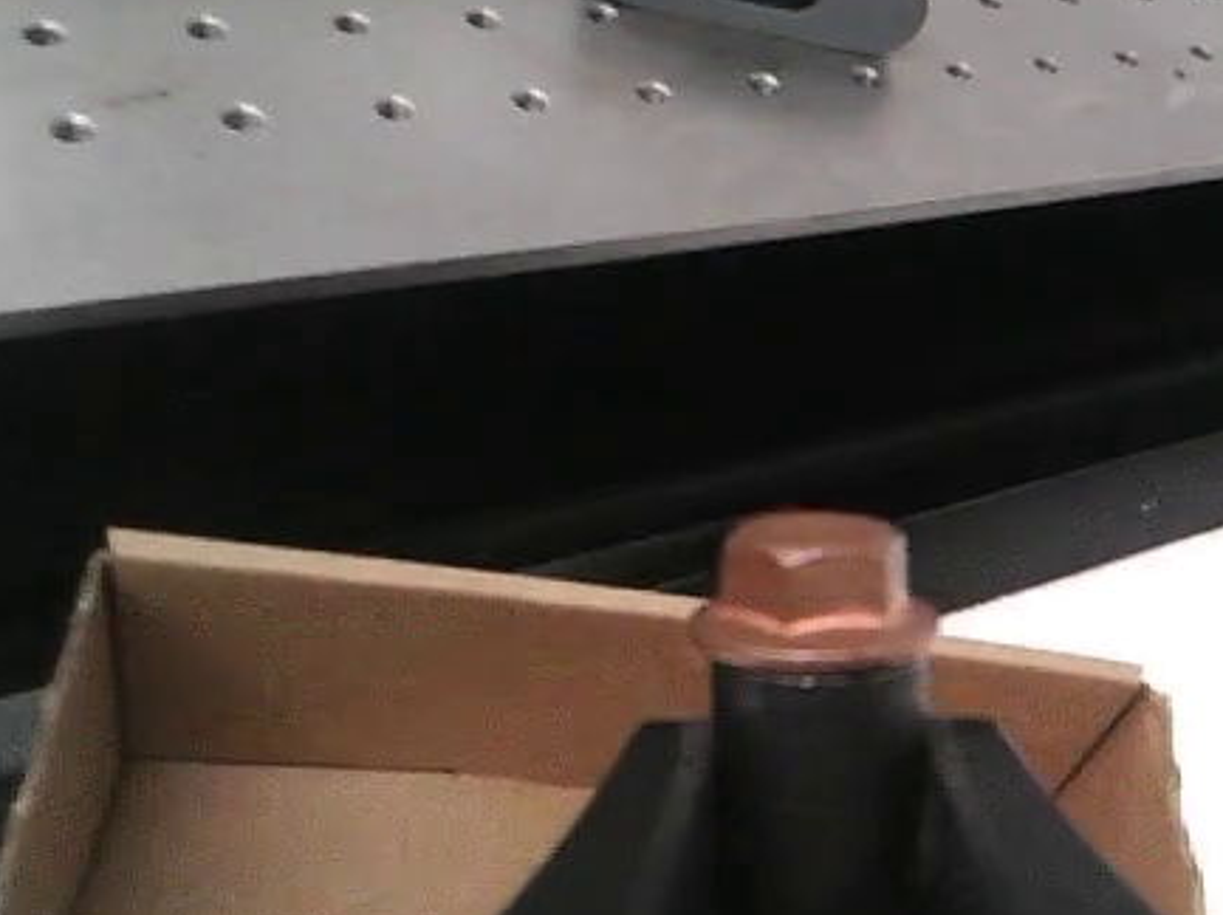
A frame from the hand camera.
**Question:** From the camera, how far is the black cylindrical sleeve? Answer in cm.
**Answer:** around 10.5 cm

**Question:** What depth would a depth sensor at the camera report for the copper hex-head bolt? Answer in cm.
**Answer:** around 10.5 cm

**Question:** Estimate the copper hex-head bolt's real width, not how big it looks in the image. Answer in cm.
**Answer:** around 1.5 cm

